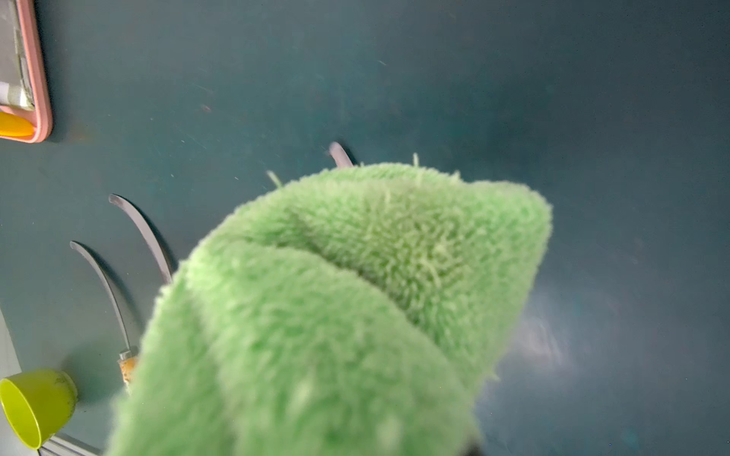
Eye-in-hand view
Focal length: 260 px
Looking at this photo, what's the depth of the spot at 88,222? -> 33.2 centimetres
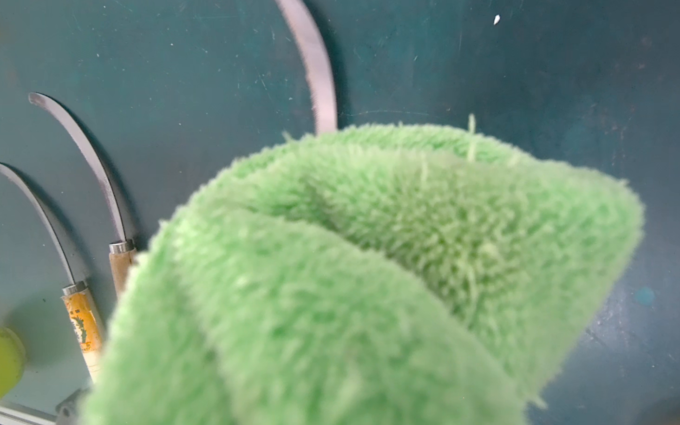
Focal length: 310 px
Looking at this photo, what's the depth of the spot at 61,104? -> 32.8 centimetres
